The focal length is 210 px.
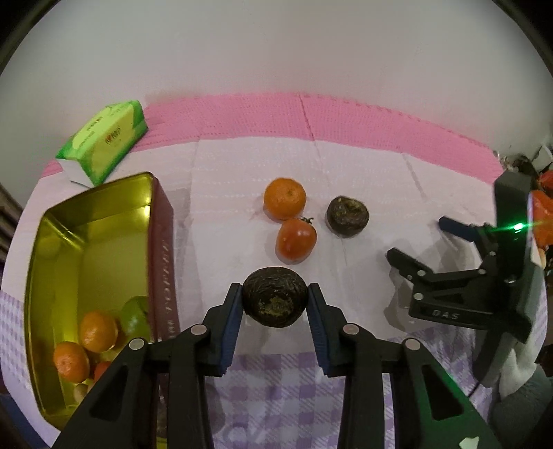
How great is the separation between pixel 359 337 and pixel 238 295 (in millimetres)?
62

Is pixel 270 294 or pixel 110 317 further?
pixel 110 317

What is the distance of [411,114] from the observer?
0.34m

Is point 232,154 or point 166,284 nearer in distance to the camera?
point 166,284

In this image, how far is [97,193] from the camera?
6.15 inches

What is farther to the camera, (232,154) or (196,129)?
(196,129)

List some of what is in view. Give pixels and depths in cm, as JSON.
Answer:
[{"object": "red tomato", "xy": [295, 240], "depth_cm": 16.4}, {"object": "orange", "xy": [284, 198], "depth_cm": 18.0}, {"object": "green tissue pack", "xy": [103, 145], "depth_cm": 19.5}, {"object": "dark wrinkled fruit", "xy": [274, 300], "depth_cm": 10.6}, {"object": "open gold-lined tin", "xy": [103, 214], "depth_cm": 18.3}]

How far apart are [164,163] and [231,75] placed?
20.6cm

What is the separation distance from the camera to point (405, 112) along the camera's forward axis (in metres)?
0.34

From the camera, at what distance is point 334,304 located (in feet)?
0.54

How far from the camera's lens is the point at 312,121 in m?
0.29

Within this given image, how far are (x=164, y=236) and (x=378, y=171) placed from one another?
255 mm

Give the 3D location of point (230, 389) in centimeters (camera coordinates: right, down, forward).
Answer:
(-3.3, 11.5, 12.6)

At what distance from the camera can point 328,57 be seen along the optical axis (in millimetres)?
262

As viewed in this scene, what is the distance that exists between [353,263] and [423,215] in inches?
5.01

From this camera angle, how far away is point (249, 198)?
0.688ft

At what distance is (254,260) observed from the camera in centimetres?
17.9

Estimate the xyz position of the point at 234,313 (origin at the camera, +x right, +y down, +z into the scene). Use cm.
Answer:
(-1.9, 3.6, 9.2)
